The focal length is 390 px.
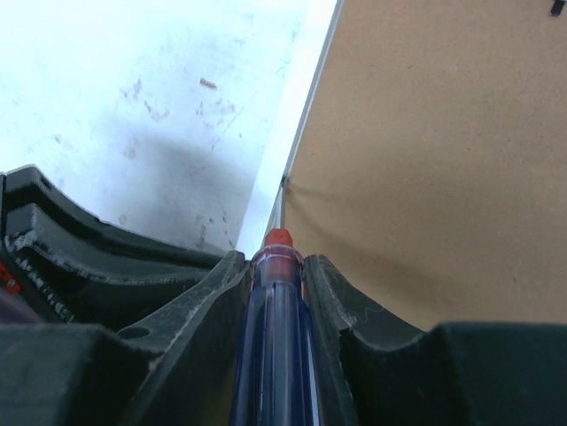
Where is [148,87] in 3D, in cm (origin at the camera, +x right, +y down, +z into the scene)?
(-8.8, -8.1, 24.8)

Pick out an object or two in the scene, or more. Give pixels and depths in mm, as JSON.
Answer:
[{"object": "red-and-blue screwdriver", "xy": [276, 337], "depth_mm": 104}]

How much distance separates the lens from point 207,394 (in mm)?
67

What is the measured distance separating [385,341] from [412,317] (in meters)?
0.159

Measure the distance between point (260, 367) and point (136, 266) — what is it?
100mm

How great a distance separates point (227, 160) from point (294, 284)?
13.2 cm

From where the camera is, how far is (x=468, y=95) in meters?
0.192

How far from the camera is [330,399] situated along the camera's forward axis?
73mm

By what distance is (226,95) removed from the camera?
23.4cm

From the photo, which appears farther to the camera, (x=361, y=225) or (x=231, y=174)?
(x=231, y=174)

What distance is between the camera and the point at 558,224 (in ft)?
0.612

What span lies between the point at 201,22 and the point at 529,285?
0.236 metres

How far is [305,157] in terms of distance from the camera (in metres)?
0.222

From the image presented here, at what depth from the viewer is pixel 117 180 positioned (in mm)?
263

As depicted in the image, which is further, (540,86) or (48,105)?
(48,105)

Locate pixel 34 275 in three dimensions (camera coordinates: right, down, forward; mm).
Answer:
(-90, 23, 137)

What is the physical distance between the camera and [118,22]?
0.249 m

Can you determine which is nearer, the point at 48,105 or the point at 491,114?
the point at 491,114
